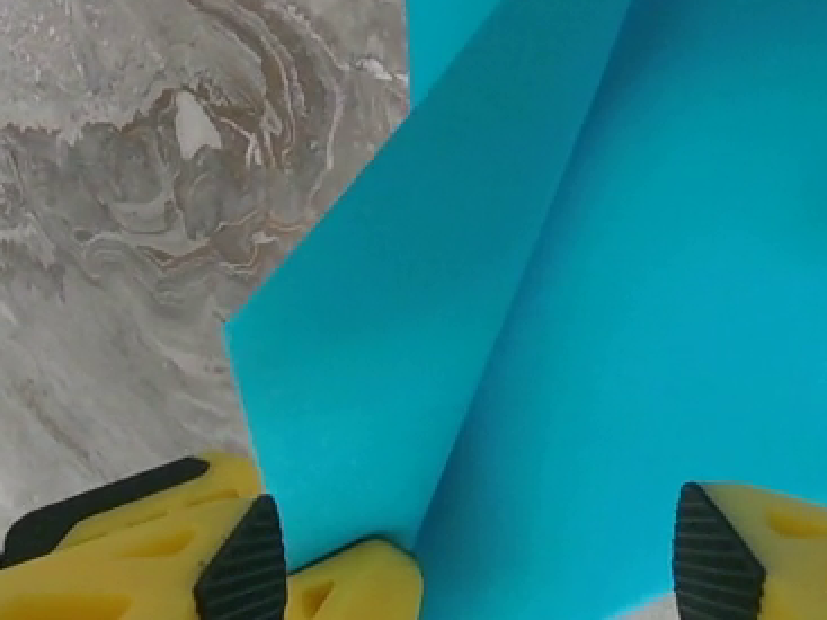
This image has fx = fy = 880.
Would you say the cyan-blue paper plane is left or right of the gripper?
right
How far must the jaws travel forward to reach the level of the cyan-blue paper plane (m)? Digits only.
0.051
